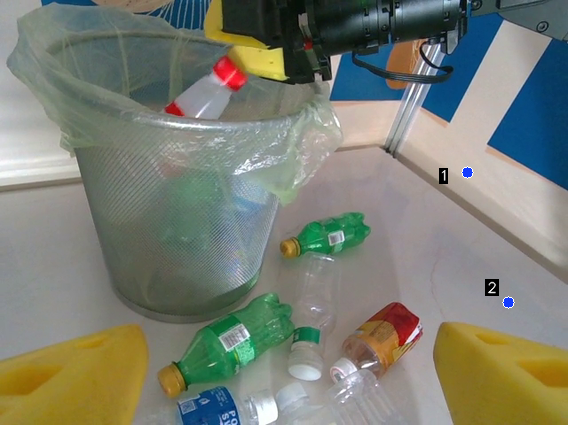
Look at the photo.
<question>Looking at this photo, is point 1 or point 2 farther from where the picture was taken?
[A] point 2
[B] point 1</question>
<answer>[B] point 1</answer>
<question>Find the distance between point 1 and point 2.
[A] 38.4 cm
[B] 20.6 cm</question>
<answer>[A] 38.4 cm</answer>
